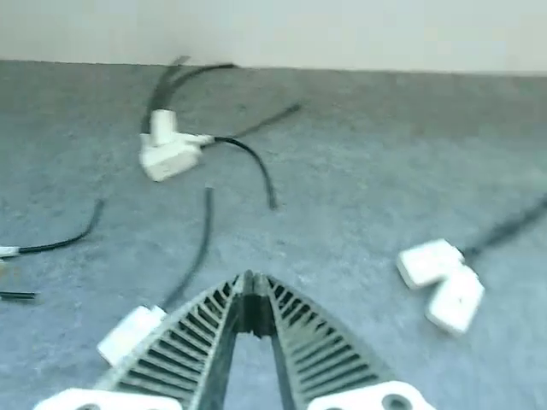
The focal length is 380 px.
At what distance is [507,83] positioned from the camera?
0.450 meters

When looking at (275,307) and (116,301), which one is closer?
(275,307)

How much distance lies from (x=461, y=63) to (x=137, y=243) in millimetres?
402

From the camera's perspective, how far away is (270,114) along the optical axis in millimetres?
442

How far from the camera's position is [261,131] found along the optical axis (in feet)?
1.418

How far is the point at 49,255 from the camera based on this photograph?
1.231 feet

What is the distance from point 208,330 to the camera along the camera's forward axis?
100 millimetres

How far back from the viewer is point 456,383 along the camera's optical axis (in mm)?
317

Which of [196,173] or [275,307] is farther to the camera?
[196,173]

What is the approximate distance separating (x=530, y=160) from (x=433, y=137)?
0.101m

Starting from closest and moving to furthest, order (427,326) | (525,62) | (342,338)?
(342,338)
(427,326)
(525,62)

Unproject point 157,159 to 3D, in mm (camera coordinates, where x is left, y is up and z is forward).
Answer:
(128, 48, 393)

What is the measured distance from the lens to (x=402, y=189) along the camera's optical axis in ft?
1.301

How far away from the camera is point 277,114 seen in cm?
44.2

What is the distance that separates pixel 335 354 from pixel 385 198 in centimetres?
31.8

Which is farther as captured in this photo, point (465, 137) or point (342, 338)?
point (465, 137)

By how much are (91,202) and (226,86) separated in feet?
0.660

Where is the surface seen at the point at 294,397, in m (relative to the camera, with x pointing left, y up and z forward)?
(-0.002, -0.040, 0.080)

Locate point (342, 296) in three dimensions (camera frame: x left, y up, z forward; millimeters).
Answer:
(-53, -82, 350)

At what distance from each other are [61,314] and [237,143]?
0.237 m

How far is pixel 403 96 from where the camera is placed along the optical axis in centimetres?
44.6

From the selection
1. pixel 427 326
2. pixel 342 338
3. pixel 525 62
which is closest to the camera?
pixel 342 338

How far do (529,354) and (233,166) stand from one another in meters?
0.323
